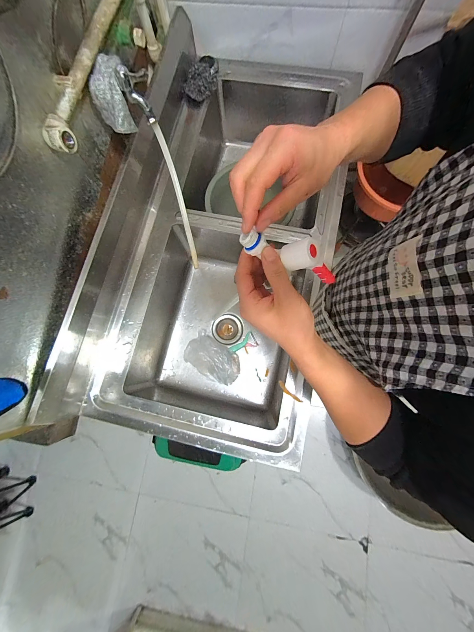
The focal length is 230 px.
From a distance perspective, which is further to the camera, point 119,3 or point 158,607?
point 158,607

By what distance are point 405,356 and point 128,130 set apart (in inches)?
27.96

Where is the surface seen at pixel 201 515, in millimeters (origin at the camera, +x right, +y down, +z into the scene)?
(-183, 1041, 1203)

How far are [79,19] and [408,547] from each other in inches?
84.98

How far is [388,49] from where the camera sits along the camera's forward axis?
686 mm

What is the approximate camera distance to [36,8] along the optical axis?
1.273 feet

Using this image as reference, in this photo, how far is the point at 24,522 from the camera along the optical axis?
3.858ft

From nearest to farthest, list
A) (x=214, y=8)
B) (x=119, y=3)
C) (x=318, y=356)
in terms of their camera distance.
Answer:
1. (x=318, y=356)
2. (x=119, y=3)
3. (x=214, y=8)

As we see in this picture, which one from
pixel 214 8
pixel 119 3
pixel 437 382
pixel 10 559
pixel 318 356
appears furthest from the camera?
pixel 10 559

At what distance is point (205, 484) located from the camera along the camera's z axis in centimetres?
124.4

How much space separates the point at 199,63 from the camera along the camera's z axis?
2.446ft

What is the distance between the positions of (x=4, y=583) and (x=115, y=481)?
25.73 inches

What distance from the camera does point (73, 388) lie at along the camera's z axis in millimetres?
561

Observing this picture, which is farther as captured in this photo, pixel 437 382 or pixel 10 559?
pixel 10 559

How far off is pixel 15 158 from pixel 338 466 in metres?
1.60

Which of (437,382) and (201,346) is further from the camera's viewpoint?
(201,346)

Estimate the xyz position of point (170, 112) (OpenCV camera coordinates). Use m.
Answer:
(-0.211, -0.646, 0.733)

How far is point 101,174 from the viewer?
1.943 ft

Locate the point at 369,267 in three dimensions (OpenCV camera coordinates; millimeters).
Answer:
(182, -67, 318)

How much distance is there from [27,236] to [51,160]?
0.16 m

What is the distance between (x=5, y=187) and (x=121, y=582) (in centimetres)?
174.7

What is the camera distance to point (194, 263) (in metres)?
0.70

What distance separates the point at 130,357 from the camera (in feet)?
2.02
